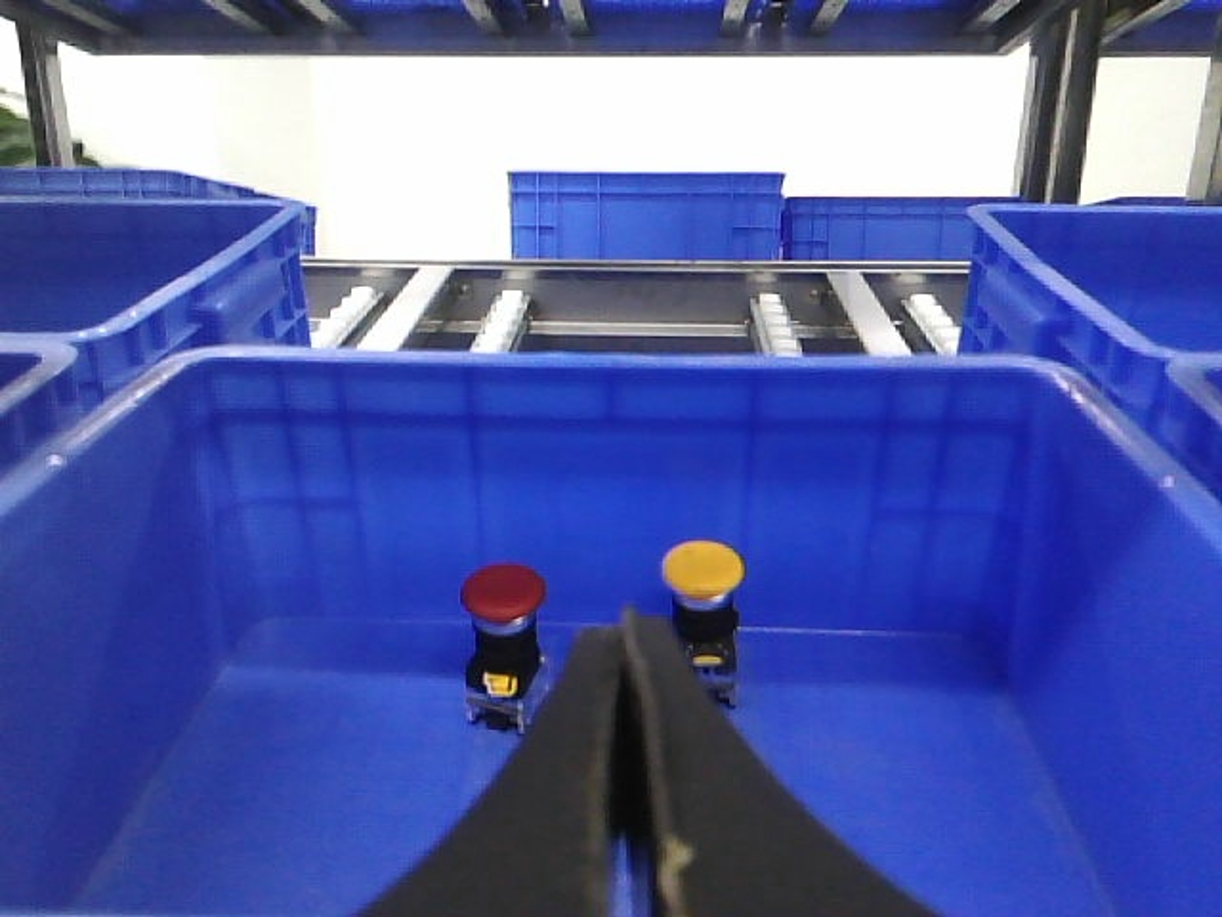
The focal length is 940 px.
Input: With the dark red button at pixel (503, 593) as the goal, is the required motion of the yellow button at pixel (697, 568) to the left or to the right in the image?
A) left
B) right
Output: A) left
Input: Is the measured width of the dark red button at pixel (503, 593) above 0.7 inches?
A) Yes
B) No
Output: A) Yes
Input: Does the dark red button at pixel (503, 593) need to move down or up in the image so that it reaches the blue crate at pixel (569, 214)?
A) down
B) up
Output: B) up
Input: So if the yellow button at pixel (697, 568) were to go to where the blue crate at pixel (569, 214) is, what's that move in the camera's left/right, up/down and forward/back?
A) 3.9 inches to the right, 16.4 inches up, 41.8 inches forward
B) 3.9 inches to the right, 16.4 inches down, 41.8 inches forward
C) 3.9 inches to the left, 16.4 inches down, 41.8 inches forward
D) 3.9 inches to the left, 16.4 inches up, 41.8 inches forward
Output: D) 3.9 inches to the left, 16.4 inches up, 41.8 inches forward
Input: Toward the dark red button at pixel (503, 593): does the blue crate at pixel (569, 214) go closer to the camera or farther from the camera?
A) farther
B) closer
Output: B) closer
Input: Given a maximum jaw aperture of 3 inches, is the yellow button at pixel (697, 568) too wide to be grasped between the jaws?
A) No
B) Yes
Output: A) No
